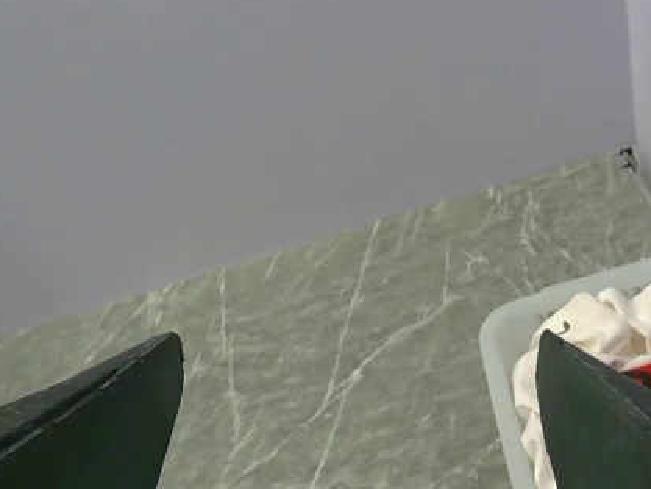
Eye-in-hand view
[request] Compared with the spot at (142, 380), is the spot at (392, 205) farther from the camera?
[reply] Yes.
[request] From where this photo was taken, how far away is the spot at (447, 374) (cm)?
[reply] 61 cm.
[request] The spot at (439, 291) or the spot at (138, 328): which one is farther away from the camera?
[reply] The spot at (138, 328).
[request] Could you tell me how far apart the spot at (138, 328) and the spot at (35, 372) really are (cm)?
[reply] 16 cm.
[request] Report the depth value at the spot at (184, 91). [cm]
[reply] 77 cm.
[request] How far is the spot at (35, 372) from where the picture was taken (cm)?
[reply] 90 cm.
